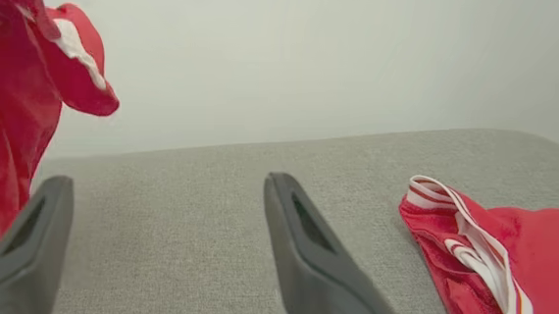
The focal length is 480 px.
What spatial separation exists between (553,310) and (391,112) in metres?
0.455

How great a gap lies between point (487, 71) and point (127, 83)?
48.0 cm

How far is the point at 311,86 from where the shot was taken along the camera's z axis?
67.3 cm

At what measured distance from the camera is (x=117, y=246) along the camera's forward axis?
1.113 ft

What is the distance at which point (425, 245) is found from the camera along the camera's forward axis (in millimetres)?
334

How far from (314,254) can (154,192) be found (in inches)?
13.56

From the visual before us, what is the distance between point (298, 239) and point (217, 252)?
0.253 m

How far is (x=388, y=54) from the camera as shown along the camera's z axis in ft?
2.199

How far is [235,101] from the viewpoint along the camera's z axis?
66.7 cm

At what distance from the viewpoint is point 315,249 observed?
9.1cm

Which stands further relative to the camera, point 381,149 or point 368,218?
point 381,149

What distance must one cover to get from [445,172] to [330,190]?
0.112 metres

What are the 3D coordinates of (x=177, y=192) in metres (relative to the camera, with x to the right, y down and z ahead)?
(-0.089, 0.031, 0.413)

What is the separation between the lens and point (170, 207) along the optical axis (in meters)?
0.390

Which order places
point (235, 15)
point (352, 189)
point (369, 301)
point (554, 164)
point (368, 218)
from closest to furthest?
point (369, 301), point (368, 218), point (352, 189), point (554, 164), point (235, 15)

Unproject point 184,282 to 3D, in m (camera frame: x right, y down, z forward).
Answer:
(-0.061, 0.082, 0.307)

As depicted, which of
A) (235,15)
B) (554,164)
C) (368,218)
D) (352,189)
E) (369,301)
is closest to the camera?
(369,301)

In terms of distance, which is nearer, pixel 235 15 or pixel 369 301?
pixel 369 301

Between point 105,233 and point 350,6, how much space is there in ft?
1.440

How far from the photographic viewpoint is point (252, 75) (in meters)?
0.657

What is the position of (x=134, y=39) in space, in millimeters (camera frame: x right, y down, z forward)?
(-190, -156, 617)

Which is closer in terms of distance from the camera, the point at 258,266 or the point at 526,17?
the point at 258,266

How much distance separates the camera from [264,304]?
0.293m
